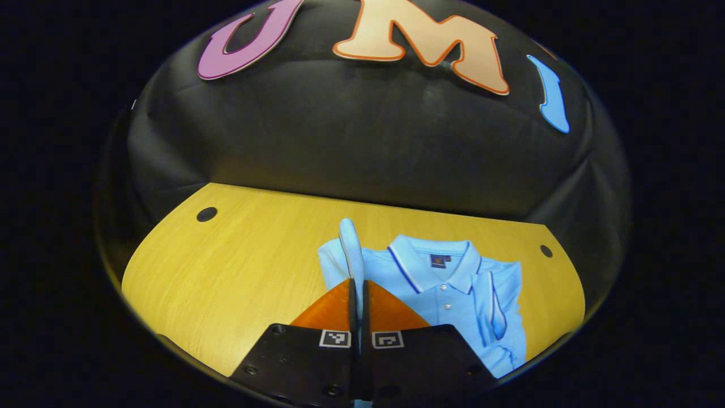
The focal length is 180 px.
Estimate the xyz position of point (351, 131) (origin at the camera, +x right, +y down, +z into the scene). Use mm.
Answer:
(-18, -143, 280)

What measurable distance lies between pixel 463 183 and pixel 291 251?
343mm

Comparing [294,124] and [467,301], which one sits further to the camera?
[294,124]

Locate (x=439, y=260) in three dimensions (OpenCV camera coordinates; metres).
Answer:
(0.117, 0.094, 0.247)

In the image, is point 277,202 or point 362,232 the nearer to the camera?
point 362,232

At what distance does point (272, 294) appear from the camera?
170mm

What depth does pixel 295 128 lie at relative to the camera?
27.8cm

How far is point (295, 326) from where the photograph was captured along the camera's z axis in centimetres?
6.5

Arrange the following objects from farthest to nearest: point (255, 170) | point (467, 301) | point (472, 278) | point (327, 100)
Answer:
point (255, 170) > point (327, 100) > point (472, 278) > point (467, 301)

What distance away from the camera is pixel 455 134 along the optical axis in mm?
264

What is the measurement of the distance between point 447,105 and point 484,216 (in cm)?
31.4

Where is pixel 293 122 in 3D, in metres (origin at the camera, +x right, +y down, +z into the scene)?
(-0.121, -0.168, 0.270)

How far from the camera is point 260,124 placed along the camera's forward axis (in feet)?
0.889

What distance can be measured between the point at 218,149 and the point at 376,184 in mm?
379

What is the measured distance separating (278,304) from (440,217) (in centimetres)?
33.8

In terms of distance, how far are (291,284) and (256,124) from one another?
317 mm

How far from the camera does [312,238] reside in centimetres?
26.6

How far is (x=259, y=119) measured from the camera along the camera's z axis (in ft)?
0.861

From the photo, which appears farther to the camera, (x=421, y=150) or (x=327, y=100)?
(x=421, y=150)

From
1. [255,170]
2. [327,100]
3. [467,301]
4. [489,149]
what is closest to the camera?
[467,301]

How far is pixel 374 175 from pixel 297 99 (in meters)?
0.213

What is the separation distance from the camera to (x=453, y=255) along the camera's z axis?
9.94 inches

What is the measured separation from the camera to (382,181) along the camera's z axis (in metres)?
0.343
